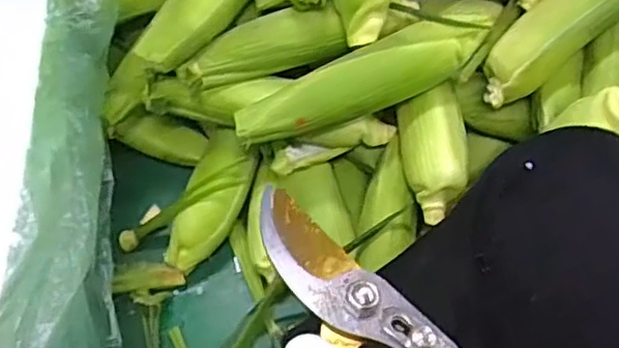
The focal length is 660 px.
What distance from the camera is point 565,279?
395 millimetres

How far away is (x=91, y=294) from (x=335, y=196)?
24.5cm

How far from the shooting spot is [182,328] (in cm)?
66.8

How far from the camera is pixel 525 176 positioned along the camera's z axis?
42.8 cm

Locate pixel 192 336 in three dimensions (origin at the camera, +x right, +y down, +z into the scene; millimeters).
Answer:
(-116, 161, 667)

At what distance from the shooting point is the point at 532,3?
1.961ft

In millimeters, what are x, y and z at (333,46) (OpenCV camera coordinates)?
(23, -118, 610)

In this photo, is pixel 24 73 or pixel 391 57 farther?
pixel 391 57

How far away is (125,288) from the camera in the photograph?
27.26 inches

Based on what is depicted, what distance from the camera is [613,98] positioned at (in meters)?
0.523

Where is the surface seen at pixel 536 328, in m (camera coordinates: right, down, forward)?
(0.137, 0.093, 0.399)

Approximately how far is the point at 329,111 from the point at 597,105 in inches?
8.60

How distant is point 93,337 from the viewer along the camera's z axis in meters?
0.539

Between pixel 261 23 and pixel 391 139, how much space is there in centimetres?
16.5

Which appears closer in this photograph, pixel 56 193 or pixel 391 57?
pixel 56 193

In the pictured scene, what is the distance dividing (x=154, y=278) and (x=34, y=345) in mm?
333

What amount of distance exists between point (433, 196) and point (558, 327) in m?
0.220

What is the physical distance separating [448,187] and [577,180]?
187 millimetres

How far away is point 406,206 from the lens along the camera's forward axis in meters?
0.613

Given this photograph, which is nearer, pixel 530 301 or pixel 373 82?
pixel 530 301

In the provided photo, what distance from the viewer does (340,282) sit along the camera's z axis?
25.3 centimetres
